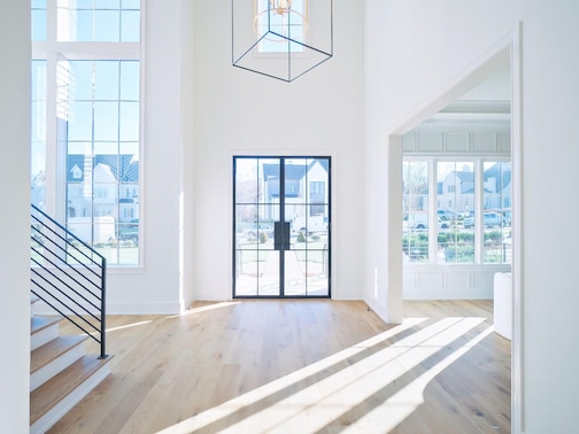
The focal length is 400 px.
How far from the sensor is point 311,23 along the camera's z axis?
21.6 ft

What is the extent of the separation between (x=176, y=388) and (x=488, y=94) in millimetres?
5097

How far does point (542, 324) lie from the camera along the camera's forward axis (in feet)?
6.79

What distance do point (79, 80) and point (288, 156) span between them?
3261 millimetres

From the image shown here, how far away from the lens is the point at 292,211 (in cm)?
663

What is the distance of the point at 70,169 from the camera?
18.4 feet

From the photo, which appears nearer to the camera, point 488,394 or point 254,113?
point 488,394

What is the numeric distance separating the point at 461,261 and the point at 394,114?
328 centimetres

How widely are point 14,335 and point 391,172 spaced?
4195 millimetres

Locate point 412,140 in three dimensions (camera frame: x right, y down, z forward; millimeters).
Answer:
(2076, -1286, 6780)

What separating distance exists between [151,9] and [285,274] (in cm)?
441

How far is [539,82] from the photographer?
6.88ft

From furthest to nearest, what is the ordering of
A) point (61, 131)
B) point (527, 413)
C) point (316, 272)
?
point (316, 272), point (61, 131), point (527, 413)

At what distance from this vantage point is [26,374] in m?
2.12

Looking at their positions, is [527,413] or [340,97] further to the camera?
[340,97]

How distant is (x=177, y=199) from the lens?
5555 millimetres

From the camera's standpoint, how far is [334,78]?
6.54 metres

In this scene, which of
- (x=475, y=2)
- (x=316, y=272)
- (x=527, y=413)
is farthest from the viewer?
(x=316, y=272)

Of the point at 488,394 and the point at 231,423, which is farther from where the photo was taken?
the point at 488,394

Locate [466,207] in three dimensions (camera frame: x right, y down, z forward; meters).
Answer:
(3.00, -0.16, 6.82)

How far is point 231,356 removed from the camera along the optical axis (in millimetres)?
3869

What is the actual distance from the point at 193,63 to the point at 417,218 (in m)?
4.48

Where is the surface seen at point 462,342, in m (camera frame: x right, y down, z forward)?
(1.85, 1.35, 4.31)
